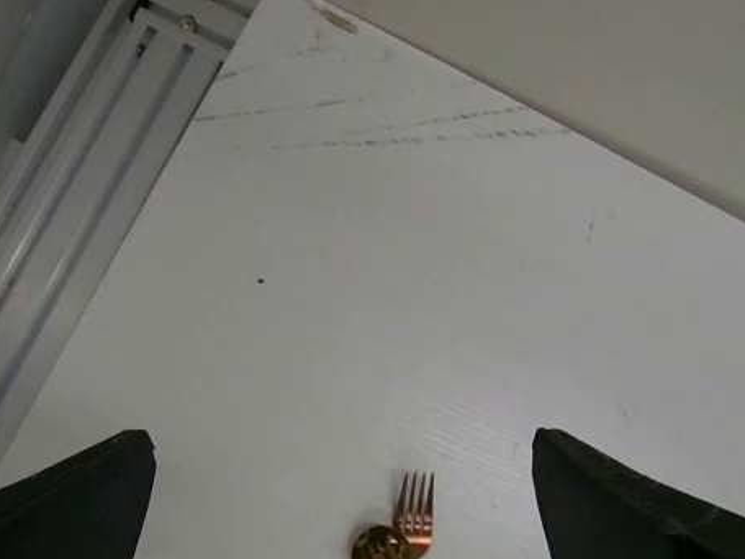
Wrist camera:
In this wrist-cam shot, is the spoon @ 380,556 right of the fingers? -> Yes
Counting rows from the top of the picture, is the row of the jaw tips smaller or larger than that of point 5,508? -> Smaller
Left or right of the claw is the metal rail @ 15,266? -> Left
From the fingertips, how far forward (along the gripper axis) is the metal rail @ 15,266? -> 254 mm
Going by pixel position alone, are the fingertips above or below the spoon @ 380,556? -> Above
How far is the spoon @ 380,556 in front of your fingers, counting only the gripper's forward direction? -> 87 mm
